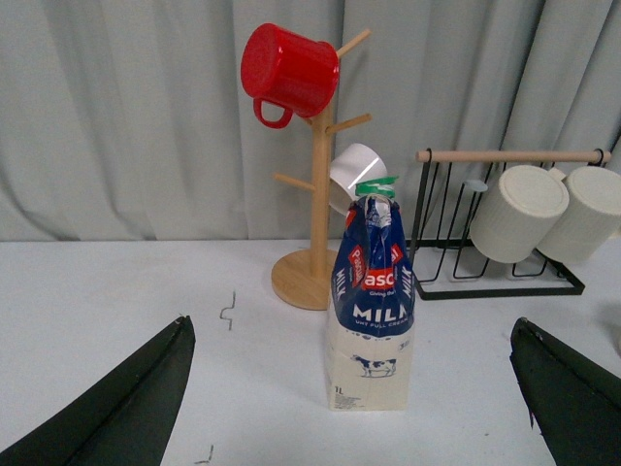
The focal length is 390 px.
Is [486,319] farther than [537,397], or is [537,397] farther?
[486,319]

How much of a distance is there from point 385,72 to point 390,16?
0.060 m

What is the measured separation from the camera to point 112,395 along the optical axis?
7.0 cm

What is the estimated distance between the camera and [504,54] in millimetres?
469

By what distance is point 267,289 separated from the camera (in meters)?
0.519

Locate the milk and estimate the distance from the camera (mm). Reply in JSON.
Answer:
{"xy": [374, 311], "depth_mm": 280}

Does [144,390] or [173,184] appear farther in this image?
[173,184]

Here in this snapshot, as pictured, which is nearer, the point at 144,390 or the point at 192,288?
the point at 144,390

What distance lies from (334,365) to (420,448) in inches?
4.09

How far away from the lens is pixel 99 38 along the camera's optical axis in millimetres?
438

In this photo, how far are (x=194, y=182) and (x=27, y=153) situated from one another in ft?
0.723

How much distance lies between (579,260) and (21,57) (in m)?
0.708

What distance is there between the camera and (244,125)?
49.1 centimetres

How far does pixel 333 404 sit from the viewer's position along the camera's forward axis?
36.1cm

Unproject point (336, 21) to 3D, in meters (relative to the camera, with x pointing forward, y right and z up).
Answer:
(0.444, 0.030, 0.250)

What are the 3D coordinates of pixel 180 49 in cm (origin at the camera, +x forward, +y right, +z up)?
(44.6, -15.0, 22.0)

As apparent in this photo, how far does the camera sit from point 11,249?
1.960 feet

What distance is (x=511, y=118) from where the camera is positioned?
0.529 metres
